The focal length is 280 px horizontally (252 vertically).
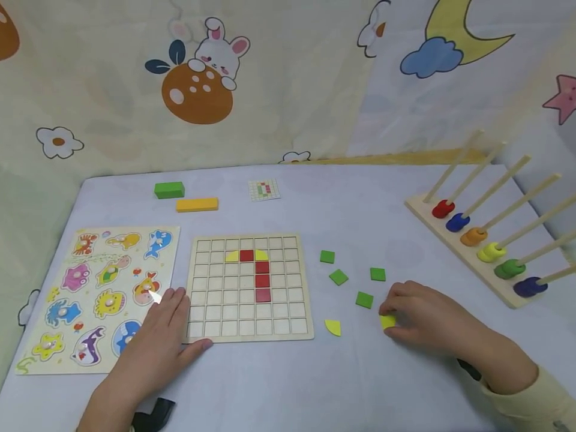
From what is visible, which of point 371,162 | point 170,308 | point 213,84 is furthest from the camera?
point 371,162

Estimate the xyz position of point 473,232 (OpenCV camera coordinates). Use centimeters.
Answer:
(33.6, 3.3, 54.8)

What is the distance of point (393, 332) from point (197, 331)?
1.043 feet

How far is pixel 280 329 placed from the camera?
46.9 centimetres

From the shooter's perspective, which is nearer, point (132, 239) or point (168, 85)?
point (168, 85)

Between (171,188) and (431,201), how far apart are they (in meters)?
0.570

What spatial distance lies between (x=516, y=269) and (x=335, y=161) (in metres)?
0.427

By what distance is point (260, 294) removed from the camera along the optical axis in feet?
1.644

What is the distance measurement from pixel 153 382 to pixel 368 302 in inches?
14.08

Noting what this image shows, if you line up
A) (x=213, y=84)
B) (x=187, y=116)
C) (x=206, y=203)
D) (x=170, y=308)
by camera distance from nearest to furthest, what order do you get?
(x=170, y=308)
(x=213, y=84)
(x=187, y=116)
(x=206, y=203)

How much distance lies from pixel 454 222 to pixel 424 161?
266 millimetres

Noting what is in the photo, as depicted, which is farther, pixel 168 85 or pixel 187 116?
pixel 187 116

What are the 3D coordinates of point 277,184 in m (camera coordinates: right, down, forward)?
(-0.027, -0.083, 0.665)

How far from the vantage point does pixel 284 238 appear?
57.3 centimetres

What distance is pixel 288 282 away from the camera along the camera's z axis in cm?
51.7

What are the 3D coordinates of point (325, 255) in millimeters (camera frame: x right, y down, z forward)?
(72, 85, 554)

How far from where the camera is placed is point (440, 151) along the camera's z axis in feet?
2.501

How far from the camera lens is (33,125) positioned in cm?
48.7

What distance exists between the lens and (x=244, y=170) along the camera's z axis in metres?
0.700

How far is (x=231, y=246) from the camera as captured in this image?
556 millimetres

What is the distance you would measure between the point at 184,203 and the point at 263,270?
0.806 ft

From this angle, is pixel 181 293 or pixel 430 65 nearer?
pixel 181 293

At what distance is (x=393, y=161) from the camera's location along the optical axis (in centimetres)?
75.6
